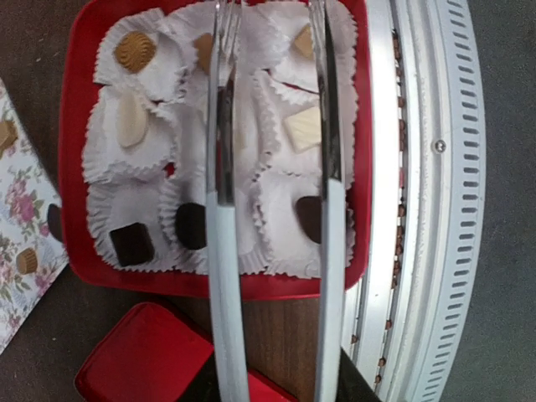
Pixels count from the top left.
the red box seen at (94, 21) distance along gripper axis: 10.8cm
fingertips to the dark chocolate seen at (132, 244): 13.6cm
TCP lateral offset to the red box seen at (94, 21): left by 12.3cm
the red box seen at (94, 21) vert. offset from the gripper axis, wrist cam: up by 14.6cm
